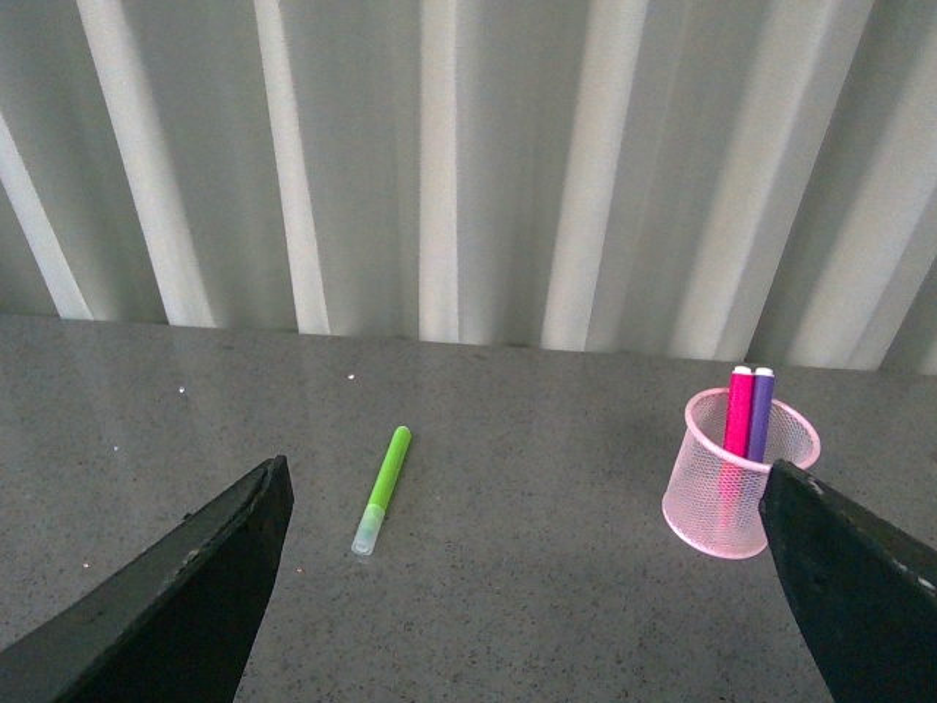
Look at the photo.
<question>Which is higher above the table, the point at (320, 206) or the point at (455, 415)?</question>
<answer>the point at (320, 206)</answer>
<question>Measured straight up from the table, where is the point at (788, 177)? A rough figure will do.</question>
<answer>approximately 22 cm</answer>
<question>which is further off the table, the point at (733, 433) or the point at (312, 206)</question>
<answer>the point at (312, 206)</answer>
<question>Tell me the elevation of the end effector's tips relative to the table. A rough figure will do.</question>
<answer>approximately 27 cm</answer>
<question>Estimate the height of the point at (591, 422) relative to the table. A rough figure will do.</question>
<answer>approximately 0 cm</answer>
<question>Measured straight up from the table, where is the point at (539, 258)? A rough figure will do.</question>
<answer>approximately 10 cm</answer>
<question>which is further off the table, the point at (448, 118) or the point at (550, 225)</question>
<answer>the point at (448, 118)</answer>
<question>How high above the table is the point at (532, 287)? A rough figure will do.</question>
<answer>approximately 6 cm</answer>
